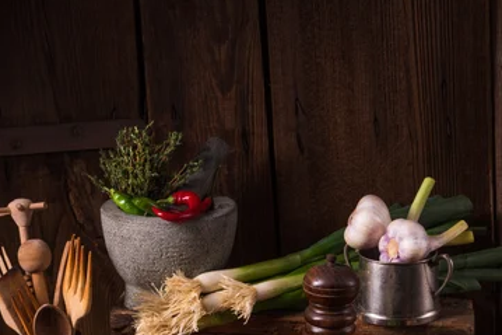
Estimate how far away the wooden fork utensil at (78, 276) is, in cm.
290.6
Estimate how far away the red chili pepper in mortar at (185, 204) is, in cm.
290.8
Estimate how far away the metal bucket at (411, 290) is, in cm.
281.6
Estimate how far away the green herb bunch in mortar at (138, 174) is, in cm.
297.3
